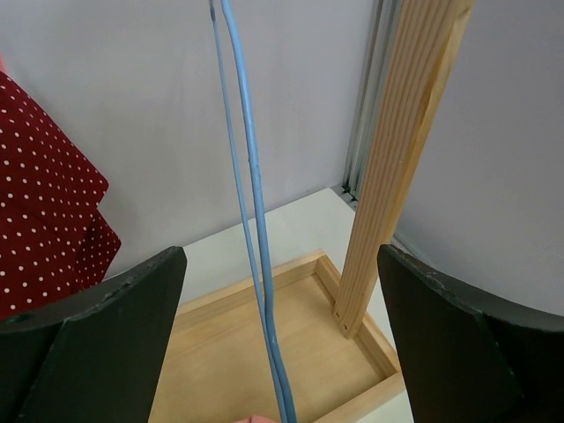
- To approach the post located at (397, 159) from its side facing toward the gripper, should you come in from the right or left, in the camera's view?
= left
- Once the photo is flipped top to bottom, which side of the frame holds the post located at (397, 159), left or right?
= right
